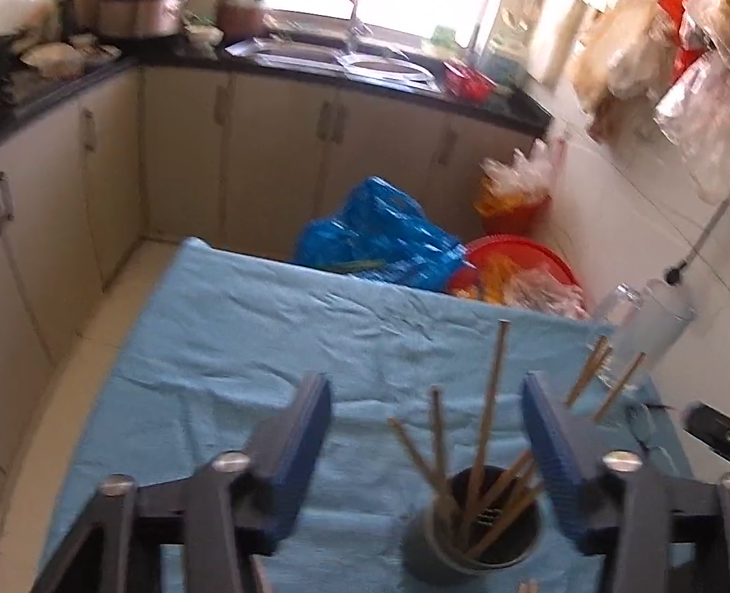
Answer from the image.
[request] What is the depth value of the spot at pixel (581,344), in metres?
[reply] 0.555 metres
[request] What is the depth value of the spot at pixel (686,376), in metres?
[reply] 0.564 metres
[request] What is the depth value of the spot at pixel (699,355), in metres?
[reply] 0.543 metres
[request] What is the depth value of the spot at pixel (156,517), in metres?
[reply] 0.071 metres
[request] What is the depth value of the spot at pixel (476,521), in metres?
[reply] 0.276 metres
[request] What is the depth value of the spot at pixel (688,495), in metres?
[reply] 0.061 metres
